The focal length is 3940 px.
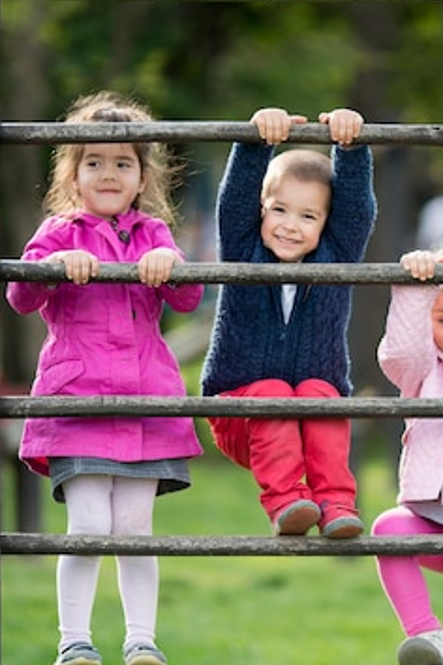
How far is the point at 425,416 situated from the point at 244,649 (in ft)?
32.2

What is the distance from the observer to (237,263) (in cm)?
887

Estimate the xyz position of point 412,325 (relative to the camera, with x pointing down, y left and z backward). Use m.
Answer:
(-0.02, -0.46, -9.53)

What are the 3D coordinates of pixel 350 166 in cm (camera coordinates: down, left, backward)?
(-39, -30, -927)

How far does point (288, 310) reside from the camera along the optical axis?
9424 mm

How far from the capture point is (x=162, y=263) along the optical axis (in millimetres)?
8798

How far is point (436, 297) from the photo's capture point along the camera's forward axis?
9.68 m

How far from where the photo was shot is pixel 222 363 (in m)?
9.40

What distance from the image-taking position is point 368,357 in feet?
115

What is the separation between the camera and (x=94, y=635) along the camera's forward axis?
733 inches

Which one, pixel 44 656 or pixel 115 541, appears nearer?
pixel 115 541

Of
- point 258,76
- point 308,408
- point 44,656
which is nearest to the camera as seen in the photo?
point 308,408

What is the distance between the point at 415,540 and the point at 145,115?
1513 millimetres

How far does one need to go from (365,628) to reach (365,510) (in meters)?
8.70

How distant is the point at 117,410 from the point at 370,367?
2670cm

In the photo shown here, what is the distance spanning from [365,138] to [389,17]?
38823 millimetres

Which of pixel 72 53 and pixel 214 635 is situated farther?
pixel 72 53

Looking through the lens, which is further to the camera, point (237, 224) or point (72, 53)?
point (72, 53)

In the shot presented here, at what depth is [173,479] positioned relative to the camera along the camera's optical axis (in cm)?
946

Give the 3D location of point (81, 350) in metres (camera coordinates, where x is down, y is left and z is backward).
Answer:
(0.04, 0.33, -9.23)

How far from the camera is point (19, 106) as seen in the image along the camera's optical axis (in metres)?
32.2

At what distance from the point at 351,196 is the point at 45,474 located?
42.1 inches

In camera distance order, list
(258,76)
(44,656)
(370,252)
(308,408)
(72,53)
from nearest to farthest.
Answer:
1. (308,408)
2. (44,656)
3. (370,252)
4. (72,53)
5. (258,76)
